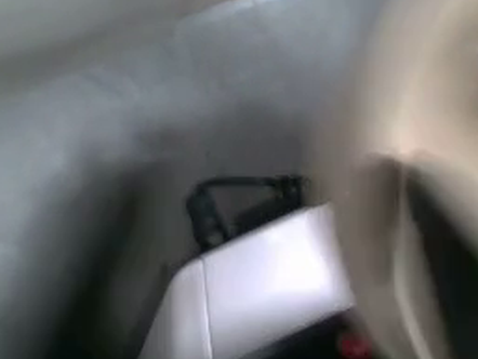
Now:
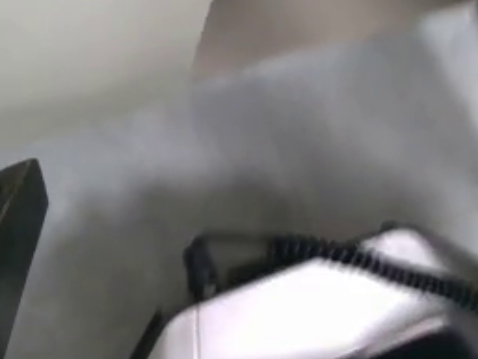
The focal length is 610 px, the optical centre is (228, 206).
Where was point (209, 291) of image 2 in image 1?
[214, 239]
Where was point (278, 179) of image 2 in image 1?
[283, 115]
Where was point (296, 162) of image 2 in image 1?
[301, 96]
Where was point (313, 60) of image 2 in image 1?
out of view
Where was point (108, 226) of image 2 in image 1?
[110, 175]
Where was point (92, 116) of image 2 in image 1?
[80, 62]
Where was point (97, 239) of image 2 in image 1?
[99, 189]
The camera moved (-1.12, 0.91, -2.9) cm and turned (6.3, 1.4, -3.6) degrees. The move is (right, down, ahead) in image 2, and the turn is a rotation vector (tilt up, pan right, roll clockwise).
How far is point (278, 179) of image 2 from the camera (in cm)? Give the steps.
In image 1: (283, 115)
Lens distortion: small
Without the rotation = (283, 115) rotated by (-6.3, -1.4, 3.6) degrees = (271, 186)
Disparity in x = 271 - 278 = -7 px, too small to triangulate
Estimated depth: about 79.8 cm
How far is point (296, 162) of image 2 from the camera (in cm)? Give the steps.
In image 1: (301, 96)
Lens distortion: small
Without the rotation = (301, 96) rotated by (-6.3, -1.4, 3.6) degrees = (290, 169)
Disparity in y = 169 - 162 = 7 px, too small to triangulate
Estimated depth: about 80.6 cm
